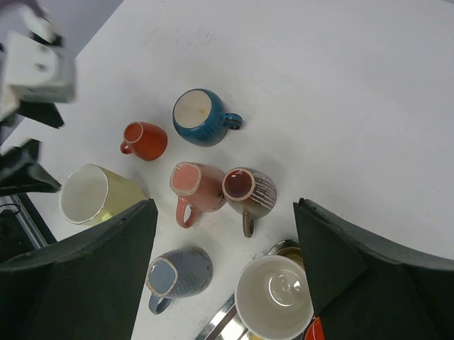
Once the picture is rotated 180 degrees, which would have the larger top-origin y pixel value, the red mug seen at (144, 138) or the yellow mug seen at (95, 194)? the red mug
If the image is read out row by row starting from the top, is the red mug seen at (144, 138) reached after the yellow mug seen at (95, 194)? no
